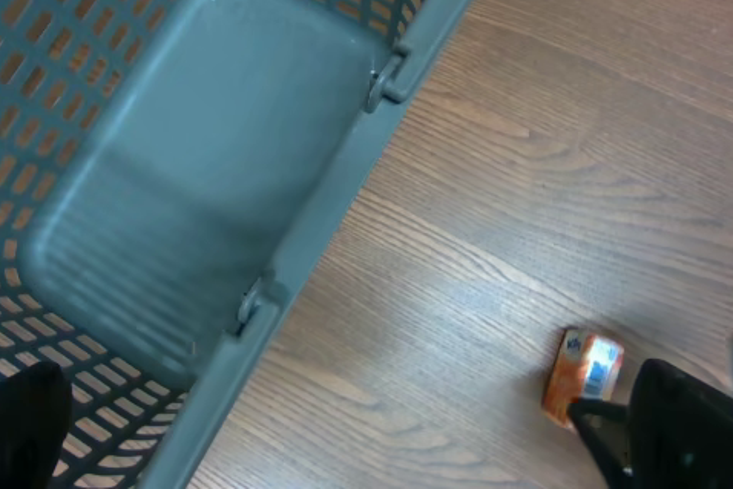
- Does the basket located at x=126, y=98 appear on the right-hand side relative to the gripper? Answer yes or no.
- No.
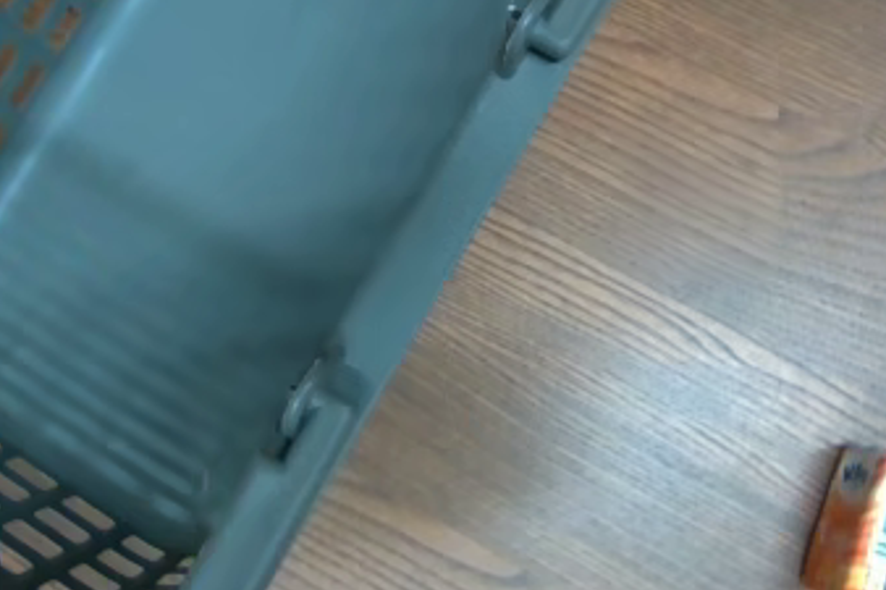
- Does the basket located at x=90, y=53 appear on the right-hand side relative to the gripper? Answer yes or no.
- No.
